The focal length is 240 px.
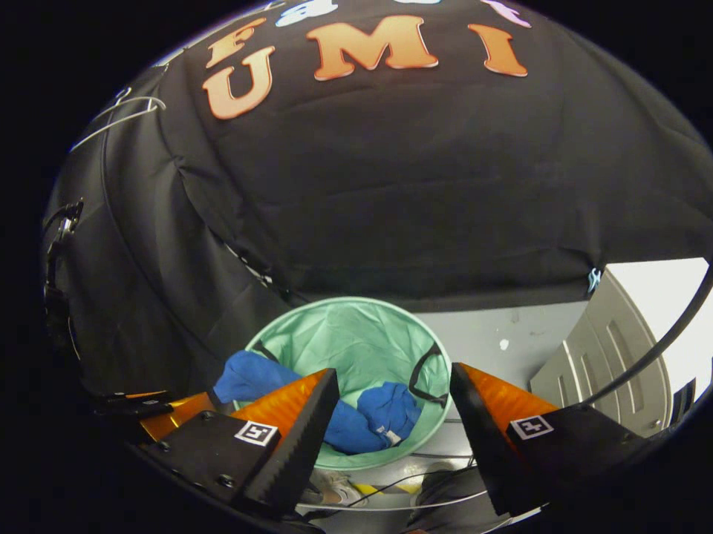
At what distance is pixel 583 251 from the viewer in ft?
2.334

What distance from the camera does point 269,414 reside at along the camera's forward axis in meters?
0.087

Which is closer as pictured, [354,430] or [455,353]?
[354,430]

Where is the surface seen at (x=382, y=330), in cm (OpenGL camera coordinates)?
(5.7, -16.3, -51.8)

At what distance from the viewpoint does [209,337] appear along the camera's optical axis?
2.911ft

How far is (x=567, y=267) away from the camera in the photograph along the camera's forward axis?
2.625 ft

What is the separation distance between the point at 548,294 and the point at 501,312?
292 millimetres

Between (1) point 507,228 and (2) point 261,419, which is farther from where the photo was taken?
(1) point 507,228

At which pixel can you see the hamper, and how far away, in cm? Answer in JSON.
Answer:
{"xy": [356, 341], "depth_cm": 55.2}

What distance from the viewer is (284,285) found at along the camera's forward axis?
3.665 ft

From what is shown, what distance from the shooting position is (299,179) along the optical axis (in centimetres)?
72.1

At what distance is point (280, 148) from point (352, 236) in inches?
17.23

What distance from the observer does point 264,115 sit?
562mm

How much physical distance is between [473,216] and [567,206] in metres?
0.417

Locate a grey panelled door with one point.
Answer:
(616, 364)

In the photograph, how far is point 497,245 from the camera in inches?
31.75

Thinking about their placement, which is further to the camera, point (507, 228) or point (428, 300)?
point (428, 300)

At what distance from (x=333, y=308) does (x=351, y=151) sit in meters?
0.516

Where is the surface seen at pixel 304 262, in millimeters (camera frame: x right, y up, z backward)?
(-217, 23, -981)
